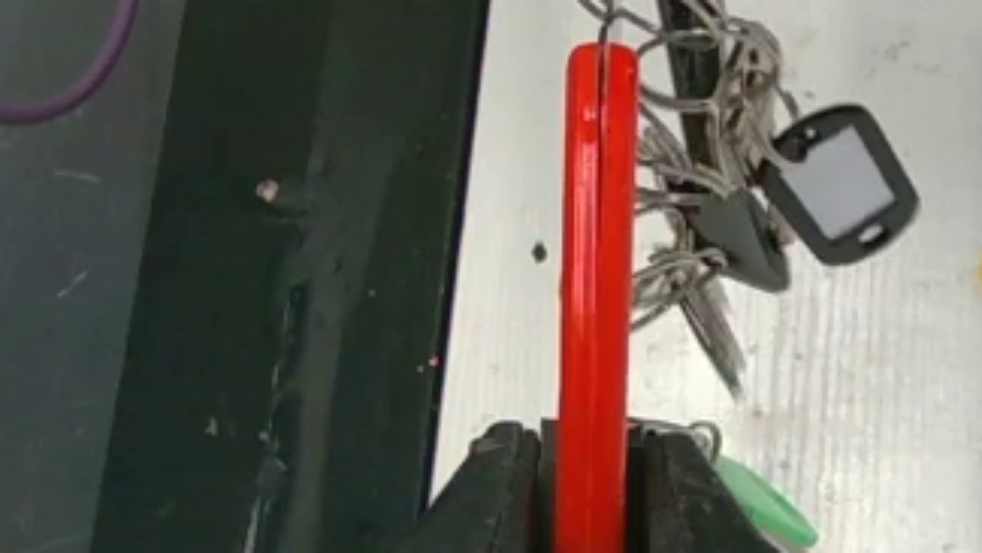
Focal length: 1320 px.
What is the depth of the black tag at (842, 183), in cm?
20.8
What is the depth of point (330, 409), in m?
0.443
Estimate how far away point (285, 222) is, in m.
0.472
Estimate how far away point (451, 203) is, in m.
0.448
